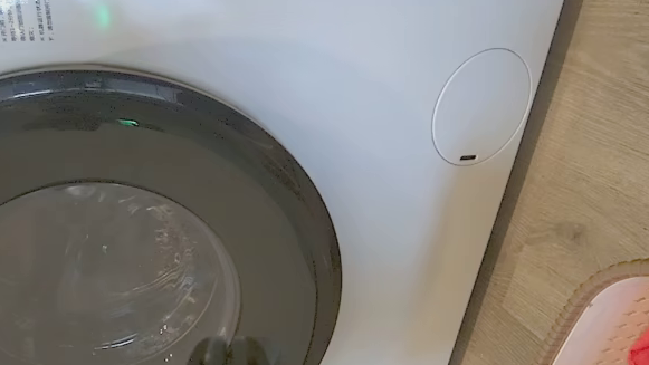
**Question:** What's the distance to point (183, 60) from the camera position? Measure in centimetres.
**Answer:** 45.8cm

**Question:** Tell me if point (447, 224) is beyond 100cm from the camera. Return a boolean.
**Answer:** false

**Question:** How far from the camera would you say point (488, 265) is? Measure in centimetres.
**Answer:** 72.6cm

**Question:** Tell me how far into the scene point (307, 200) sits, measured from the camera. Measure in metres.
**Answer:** 0.510m

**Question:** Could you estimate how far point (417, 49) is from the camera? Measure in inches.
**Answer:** 21.5in

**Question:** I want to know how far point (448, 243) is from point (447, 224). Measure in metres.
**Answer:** 0.027m

